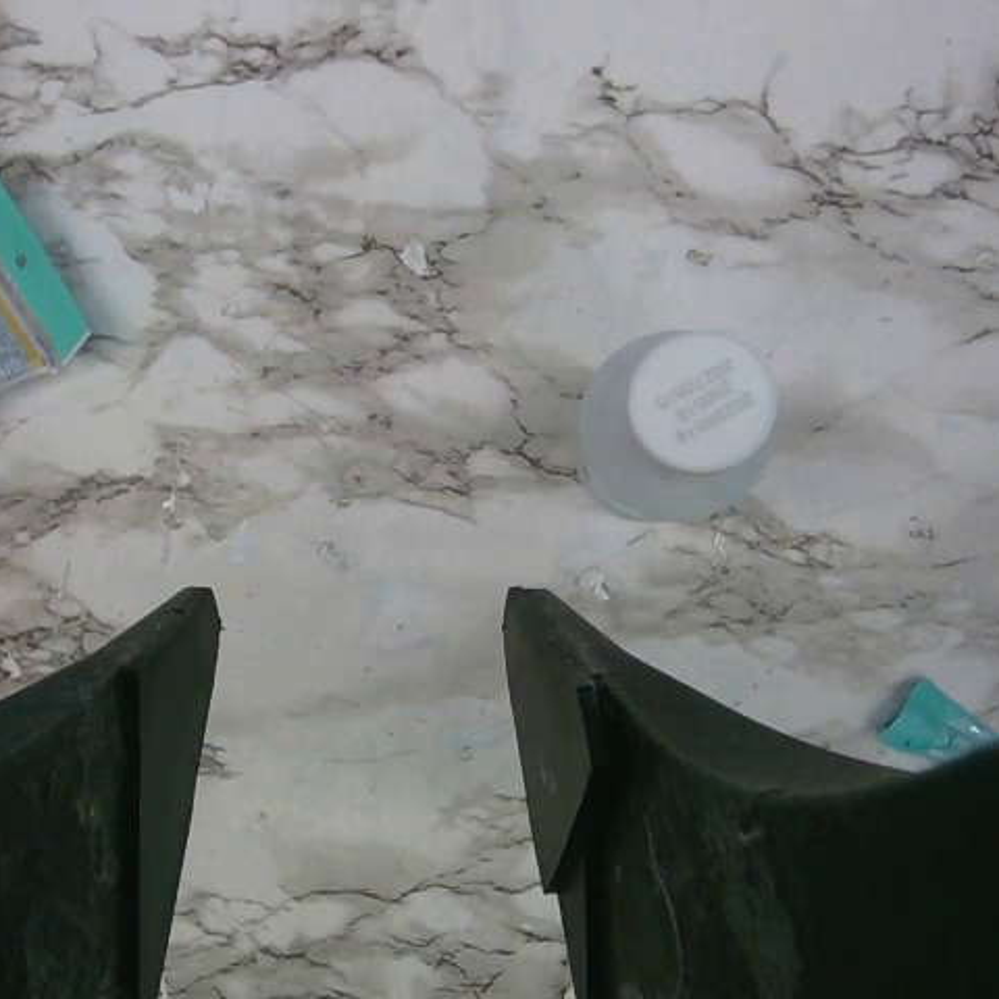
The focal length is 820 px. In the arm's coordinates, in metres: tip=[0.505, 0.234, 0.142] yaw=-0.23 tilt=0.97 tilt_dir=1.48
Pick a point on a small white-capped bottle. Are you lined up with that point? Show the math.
Small white-capped bottle: pixel (683, 425)
Spot straight below the gripper: (446, 586)
Offset right in the image ~ 0.061 m
Offset up in the image ~ 0.035 m
Image right, in the arm's axes = (cos(yaw), sin(yaw)) = (cos(-0.23), sin(-0.23)) = (0.974, -0.228)
Image up, in the arm's axes = (-sin(yaw), cos(yaw)) = (0.228, 0.974)
Move = offset right * image right + offset up * image up = 0.061 * (0.974, -0.228) + 0.035 * (0.228, 0.974) = (0.067, 0.020) m
New position = tip + move = (0.505, 0.234) + (0.067, 0.020) = (0.572, 0.254) m
Distance to move = sqrt(0.067**2 + 0.020**2) = 0.070 m
Lined up (within 0.02 m)? 0.070 >= 0.02, so no
